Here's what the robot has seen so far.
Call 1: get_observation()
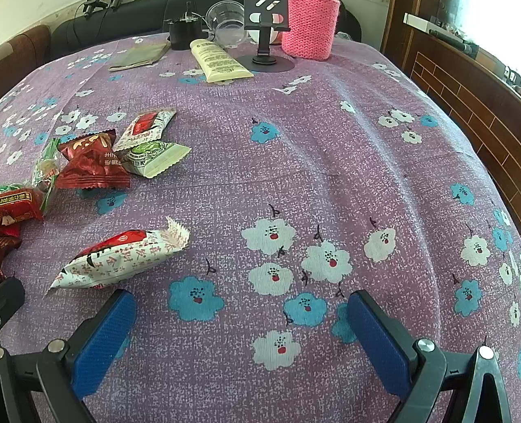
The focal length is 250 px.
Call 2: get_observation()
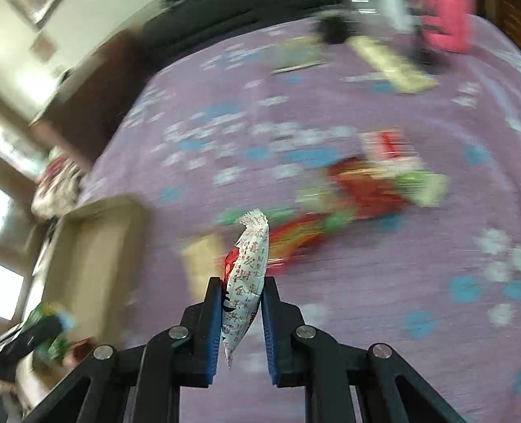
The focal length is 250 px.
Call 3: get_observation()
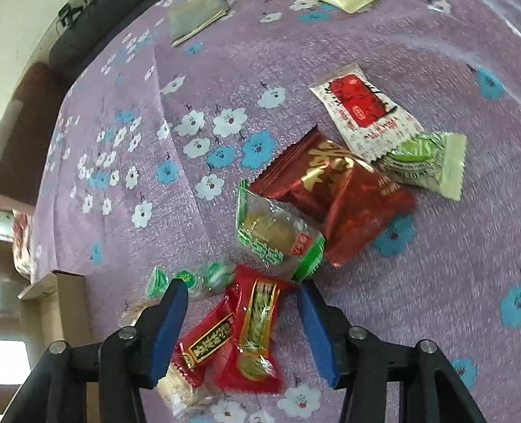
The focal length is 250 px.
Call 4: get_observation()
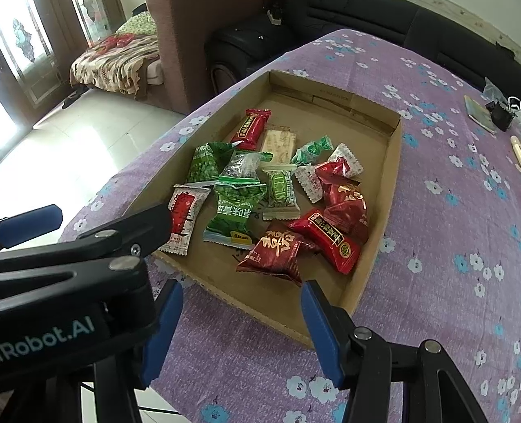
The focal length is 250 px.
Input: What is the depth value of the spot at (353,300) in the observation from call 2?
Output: 6.9 inches
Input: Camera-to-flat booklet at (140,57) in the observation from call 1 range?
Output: 12.4 inches
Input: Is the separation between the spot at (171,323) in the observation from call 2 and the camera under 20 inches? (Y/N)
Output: Y
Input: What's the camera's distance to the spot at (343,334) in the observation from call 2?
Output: 6.5 inches
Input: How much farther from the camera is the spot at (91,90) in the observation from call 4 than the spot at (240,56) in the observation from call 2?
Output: 57.1 inches
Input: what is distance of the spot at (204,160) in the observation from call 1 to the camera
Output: 6.6 inches
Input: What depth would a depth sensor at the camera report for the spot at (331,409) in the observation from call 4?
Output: 5.8 inches
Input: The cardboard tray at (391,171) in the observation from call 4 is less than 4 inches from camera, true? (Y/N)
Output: N
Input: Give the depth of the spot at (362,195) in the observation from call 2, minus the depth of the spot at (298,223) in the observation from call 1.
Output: 1.8 inches
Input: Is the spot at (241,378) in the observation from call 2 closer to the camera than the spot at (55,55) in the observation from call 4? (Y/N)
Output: Y
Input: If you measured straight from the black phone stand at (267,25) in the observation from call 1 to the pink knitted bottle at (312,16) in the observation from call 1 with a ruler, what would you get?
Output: 2.7 inches
